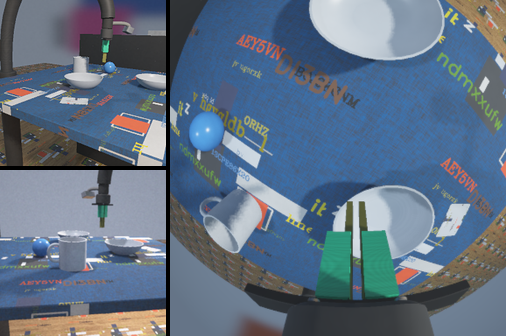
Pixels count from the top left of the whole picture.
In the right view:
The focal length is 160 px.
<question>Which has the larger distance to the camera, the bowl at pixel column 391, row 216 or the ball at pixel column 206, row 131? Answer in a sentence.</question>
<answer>The bowl sits farther back.</answer>
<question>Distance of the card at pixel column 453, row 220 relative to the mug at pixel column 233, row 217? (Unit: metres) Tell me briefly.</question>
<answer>Somewhere around 0.407 metres.</answer>
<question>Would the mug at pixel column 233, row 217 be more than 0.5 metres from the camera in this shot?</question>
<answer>No</answer>
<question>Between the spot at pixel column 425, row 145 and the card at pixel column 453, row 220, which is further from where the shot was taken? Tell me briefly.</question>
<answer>The card at pixel column 453, row 220, I'd say.</answer>
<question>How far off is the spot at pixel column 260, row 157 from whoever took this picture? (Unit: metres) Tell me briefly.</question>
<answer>Estimated at 0.245 metres.</answer>
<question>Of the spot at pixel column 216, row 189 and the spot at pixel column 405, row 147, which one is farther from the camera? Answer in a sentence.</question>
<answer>The spot at pixel column 216, row 189 is deeper.</answer>
